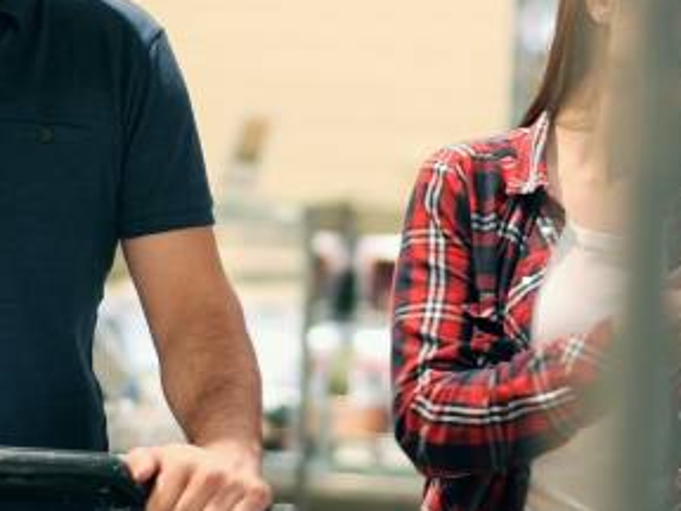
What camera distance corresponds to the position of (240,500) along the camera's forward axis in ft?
5.47

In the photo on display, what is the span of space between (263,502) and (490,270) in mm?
384

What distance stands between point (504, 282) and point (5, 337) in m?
0.50

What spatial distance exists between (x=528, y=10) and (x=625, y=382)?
5.22 metres

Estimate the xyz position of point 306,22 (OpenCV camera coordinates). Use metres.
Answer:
(-0.10, -0.69, 5.63)

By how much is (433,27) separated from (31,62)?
3.73 meters

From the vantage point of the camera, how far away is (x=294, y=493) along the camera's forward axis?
16.4 ft

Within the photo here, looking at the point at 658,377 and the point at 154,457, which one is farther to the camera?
the point at 154,457

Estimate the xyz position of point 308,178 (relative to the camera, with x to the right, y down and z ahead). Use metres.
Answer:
(-0.10, -0.24, 5.82)

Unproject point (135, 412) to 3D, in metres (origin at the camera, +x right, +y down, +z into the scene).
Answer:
(-0.44, 0.34, 4.14)

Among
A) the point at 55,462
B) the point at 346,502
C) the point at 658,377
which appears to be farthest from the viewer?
the point at 346,502

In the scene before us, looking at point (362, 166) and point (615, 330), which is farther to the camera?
point (362, 166)

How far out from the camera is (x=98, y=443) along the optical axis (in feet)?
6.65

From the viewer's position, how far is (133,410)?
4.15 metres

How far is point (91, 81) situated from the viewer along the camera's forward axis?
1971 mm

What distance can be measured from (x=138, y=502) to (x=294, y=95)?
4033 mm

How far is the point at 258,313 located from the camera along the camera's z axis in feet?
16.6

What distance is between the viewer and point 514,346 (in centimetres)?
191

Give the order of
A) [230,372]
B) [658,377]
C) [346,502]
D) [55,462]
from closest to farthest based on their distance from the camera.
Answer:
[658,377]
[55,462]
[230,372]
[346,502]

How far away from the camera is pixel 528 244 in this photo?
192 centimetres

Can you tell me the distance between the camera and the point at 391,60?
566 centimetres

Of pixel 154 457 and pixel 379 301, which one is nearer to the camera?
pixel 154 457

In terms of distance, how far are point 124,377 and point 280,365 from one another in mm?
890
